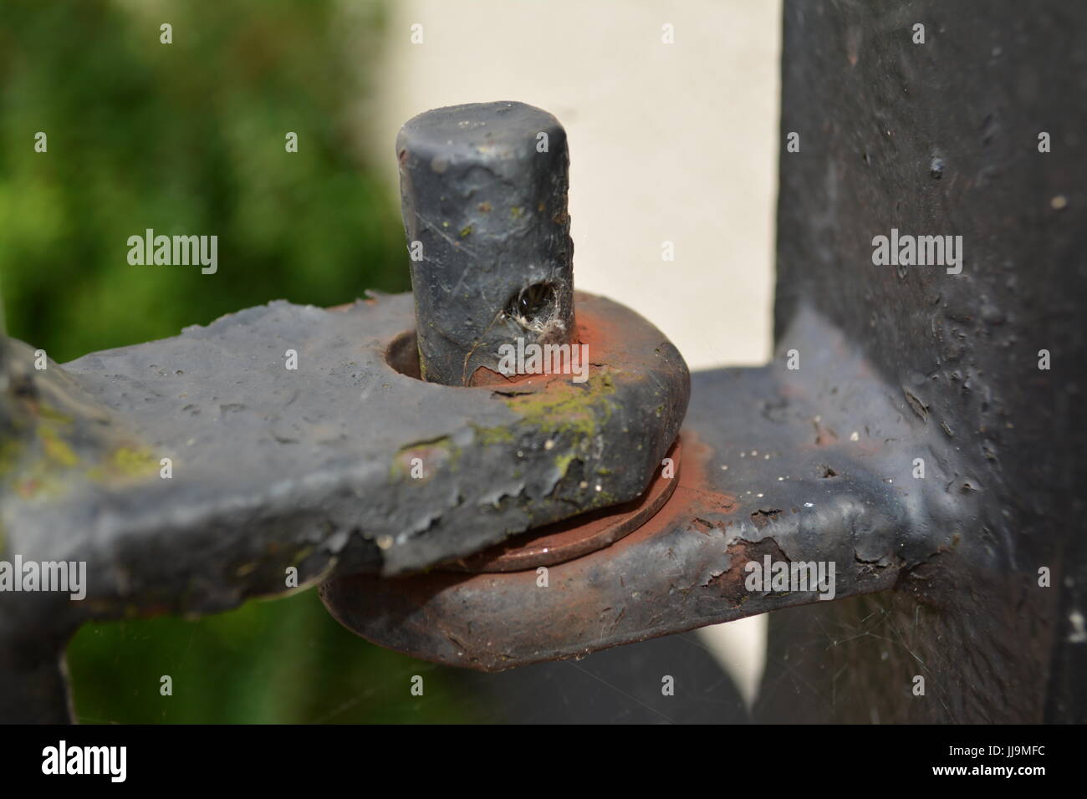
Estimate the distance that separates the rusted metal ring at column 576, row 531 and pixel column 170, row 374. Report lengths in centimeters.
Answer:
5.0 centimeters
Can you tell how far the rusted metal ring at column 576, row 531 is from the camera in centimeters?
Answer:
18.9 centimeters
Depth reading at the rounded pin head at column 486, row 232 in centimeters?
Answer:
18.4 centimeters
Straight-line distance, pixel column 974, row 69 to the rounded pin head at column 486, row 232 in centimeters?
Answer:
5.6 centimeters
What distance separates pixel column 452, row 260 from pixel column 572, row 452 in centimeters?
Answer:
2.6 centimeters
Camera-to-pixel column 170, row 374 range in centimeters?
Answer:
19.0 centimeters
